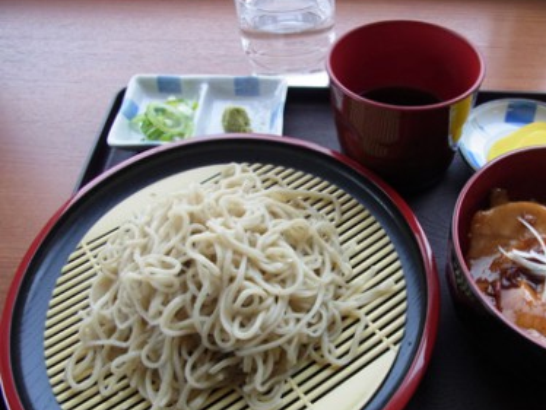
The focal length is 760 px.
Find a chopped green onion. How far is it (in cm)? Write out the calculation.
Position in the image: (167, 120)
Opposite edges: (136, 126), (193, 114)
Size in pixels = √((193 - 136)² + (126 - 114)²) = 58 px
Real size ≈ 3.8 cm
Distance from the camera = focal length × real size / size in pixels = 760 × 3.8 / 58 = 49.8 cm
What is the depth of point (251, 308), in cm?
37.7
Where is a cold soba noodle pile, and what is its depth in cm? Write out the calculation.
Position in the image: (221, 296)
Opposite edges: (69, 364), (340, 244)
Size in pixels = √((340 - 69)² + (364 - 244)²) = 296 px
Real size ≈ 15.0 cm
Distance from the camera = focal length × real size / size in pixels = 760 × 15.0 / 296 = 38.5 cm
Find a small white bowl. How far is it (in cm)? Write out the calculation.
Position in the image: (206, 101)
Opposite edges: (117, 114), (285, 97)
Size in pixels = √((285 - 117)² + (114 - 97)²) = 169 px
Real size ≈ 11.5 cm
Distance from the camera = focal length × real size / size in pixels = 760 × 11.5 / 169 = 51.7 cm
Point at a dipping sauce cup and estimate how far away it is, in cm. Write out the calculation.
Position in the image: (403, 98)
Opposite edges: (403, 21), (403, 193)
Size in pixels = 193 - 21 = 172 px
Real size ≈ 10.0 cm
Distance from the camera = focal length × real size / size in pixels = 760 × 10.0 / 172 = 44.2 cm
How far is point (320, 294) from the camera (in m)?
0.393
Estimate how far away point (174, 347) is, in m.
0.372
